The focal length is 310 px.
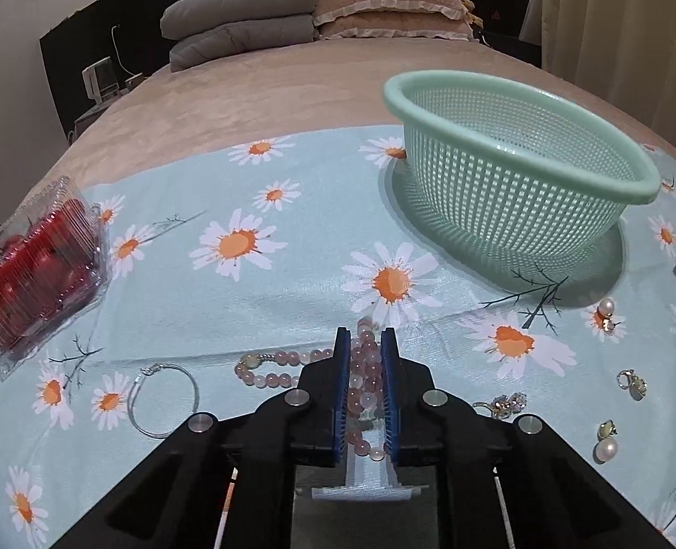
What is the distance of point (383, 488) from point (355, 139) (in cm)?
27.7

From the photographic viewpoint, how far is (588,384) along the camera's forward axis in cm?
11.8

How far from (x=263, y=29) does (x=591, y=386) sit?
1344 millimetres

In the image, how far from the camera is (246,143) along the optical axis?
11.70 inches

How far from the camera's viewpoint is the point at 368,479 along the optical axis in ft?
0.333

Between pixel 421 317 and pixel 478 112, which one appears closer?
pixel 421 317

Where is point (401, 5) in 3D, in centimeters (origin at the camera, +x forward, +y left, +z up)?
(90.8, -23.5, 109.8)

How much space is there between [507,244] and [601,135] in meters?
0.162

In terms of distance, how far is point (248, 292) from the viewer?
6.85 inches

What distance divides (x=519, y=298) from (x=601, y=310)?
0.210ft

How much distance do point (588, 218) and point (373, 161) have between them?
0.177 m

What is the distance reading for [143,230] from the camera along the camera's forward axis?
226mm

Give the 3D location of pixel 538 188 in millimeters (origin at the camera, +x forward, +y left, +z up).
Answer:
(114, -88, 38)

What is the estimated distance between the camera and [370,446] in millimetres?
112

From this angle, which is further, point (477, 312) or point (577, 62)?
point (577, 62)

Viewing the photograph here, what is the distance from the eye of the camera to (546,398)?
11.8 cm

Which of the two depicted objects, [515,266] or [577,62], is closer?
[515,266]

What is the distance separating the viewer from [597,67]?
81.8 centimetres

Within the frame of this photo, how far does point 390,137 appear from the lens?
0.913 feet

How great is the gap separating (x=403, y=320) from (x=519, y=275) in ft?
0.265

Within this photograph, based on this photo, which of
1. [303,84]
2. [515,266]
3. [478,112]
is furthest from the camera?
[303,84]

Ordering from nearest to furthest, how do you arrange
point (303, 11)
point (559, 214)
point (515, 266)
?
point (559, 214) < point (515, 266) < point (303, 11)

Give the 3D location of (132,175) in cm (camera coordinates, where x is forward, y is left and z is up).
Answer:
(30.5, 25.2, 11.5)
